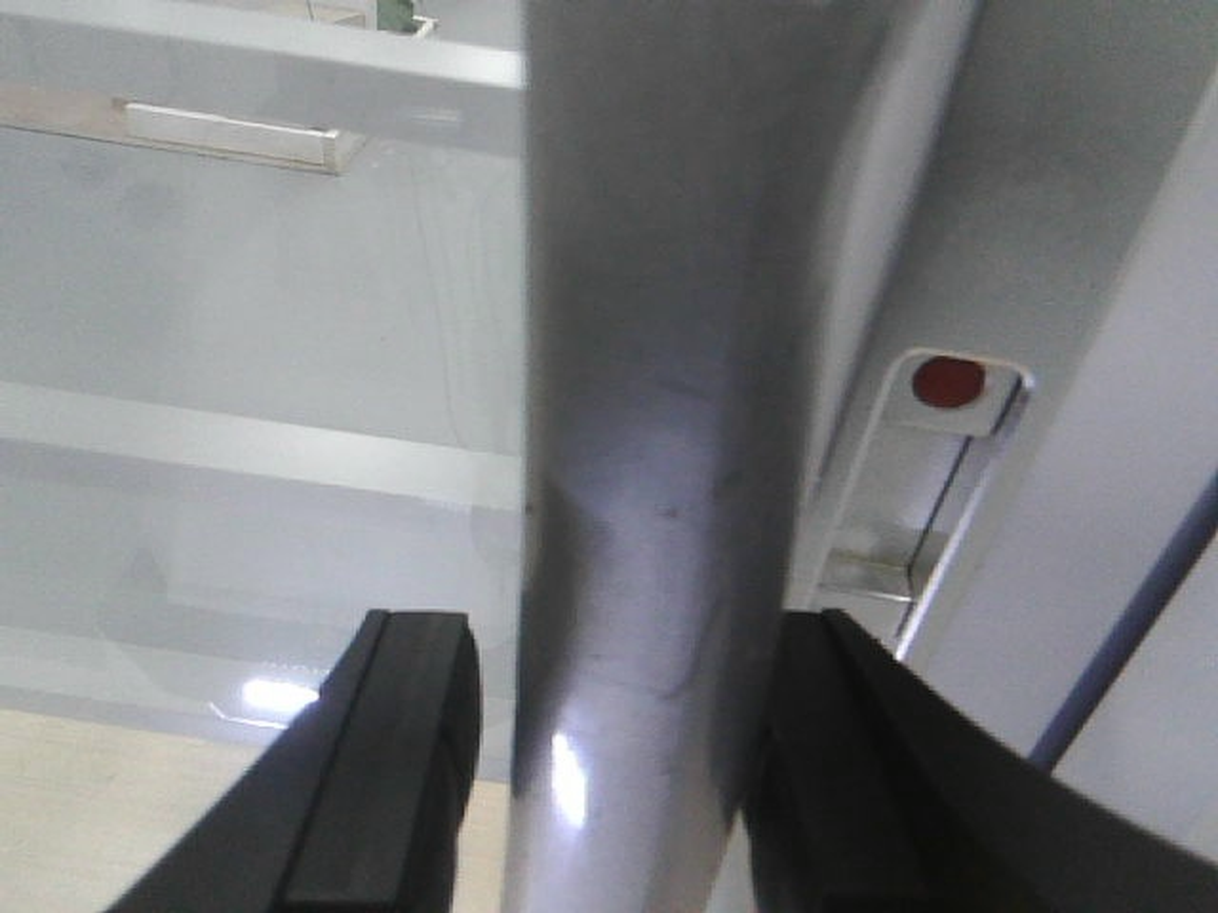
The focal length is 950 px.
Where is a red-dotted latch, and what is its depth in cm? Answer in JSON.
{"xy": [937, 381], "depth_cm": 19.0}
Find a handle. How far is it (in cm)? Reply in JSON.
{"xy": [657, 478], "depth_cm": 7.0}
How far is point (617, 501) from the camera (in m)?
0.07
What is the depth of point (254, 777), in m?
0.07
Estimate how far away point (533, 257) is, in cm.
6.5
